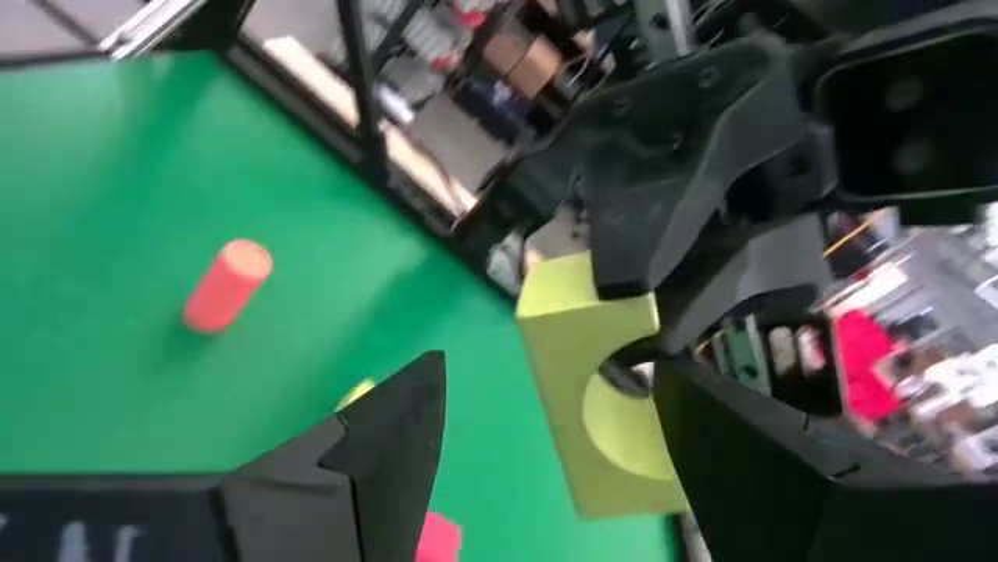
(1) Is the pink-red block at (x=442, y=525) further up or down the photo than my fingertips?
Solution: down
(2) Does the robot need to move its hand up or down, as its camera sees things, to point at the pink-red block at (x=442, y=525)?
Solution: down
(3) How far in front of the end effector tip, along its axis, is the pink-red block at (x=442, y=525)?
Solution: ~14.7cm
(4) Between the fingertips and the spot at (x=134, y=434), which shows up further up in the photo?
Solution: the fingertips
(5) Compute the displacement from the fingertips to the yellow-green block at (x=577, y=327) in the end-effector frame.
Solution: 0.5cm right, 1.1cm up and 0.1cm back
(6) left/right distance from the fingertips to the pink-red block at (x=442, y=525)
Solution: 5.0cm left
